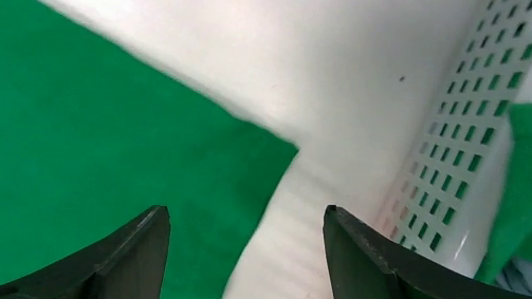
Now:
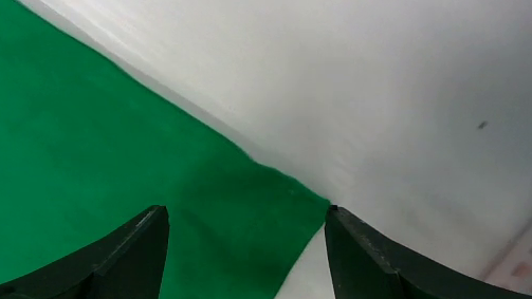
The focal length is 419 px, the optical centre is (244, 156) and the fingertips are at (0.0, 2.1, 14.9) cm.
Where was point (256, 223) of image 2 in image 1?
[239, 165]
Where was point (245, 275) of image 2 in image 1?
[235, 208]
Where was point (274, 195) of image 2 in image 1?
[251, 142]
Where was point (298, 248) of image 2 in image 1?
[274, 184]
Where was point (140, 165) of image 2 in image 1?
[147, 125]
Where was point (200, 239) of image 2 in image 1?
[197, 182]
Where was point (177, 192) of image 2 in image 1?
[177, 145]
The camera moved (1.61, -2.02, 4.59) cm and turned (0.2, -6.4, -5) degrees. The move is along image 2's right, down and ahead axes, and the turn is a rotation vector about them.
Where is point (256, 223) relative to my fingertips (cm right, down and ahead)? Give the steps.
Same point in image 1: (239, 165)
Lens distortion: small
Corrected for the turn = (239, 165) rotated by (-0.2, 6.4, 5) degrees = (285, 168)
Parallax in y = 168 − 223 = -55 px
Pixels from centre = 168 − 156 = 12 px
Depth = (focal length × move down − pixels from centre × move ahead) ÷ parallax = (419 × (-2.02) − 12 × 4.59) ÷ (-55) = (-846.38 − 55.08) ÷ (-55) = -901.46 ÷ (-55) = 16.4 cm
Right of the camera = (x − centre x) × depth ÷ focal length = (256 − 244) × 16.4 ÷ 419 = 0.5 cm
Down from the camera = (y − centre y) × depth ÷ focal length = (223 − 156) × 16.4 ÷ 419 = 2.6 cm
From the fingertips = (right, down, depth) − fingertips = (0.5, 2.6, 16.4) − (0.0, 2.1, 14.9) = (0.5, 0.5, 1.5) cm
Between the fingers? maybe
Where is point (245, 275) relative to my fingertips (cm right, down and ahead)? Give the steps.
Same point in image 1: (235, 208)
Lens distortion: small
Corrected for the turn = (235, 208) rotated by (-0.2, 6.4, 5) degrees = (277, 211)
Parallax in y = 211 − 275 = -64 px
Pixels from centre = 211 − 156 = 55 px
Depth = (focal length × move down − pixels from centre × move ahead) ÷ parallax = (419 × (-2.02) − 55 × 4.59) ÷ (-64) = (-846.38 − 252.45) ÷ (-64) = -1098.83 ÷ (-64) = 17.2 cm
Right of the camera = (x − centre x) × depth ÷ focal length = (245 − 244) × 17.2 ÷ 419 = 0.0 cm
Down from the camera = (y − centre y) × depth ÷ focal length = (275 − 156) × 17.2 ÷ 419 = 4.9 cm
From the fingertips = (right, down, depth) − fingertips = (0.0, 4.9, 17.2) − (0.0, 2.1, 14.9) = (0.0, 2.8, 2.3) cm
Between the fingers? no
